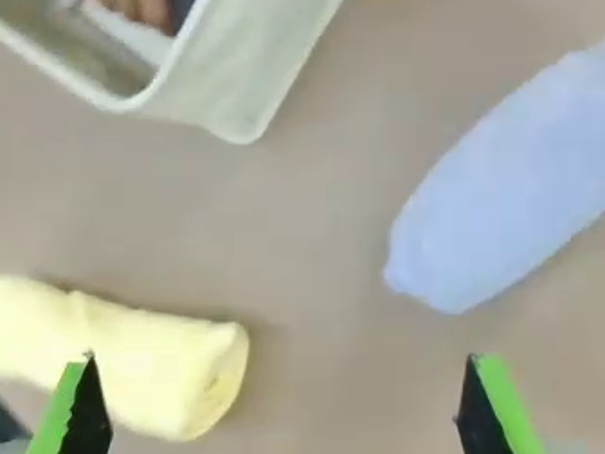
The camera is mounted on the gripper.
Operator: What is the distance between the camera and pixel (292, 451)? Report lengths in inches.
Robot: ~17.9 in.
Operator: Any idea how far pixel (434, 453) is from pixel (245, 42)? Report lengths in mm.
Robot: ~293 mm.
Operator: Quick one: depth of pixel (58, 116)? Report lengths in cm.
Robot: ~53.0 cm.
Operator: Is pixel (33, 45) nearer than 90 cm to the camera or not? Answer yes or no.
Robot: Yes.
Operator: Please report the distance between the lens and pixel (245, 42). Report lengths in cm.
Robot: ~37.1 cm.
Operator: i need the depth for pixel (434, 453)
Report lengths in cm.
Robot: ~42.1 cm.
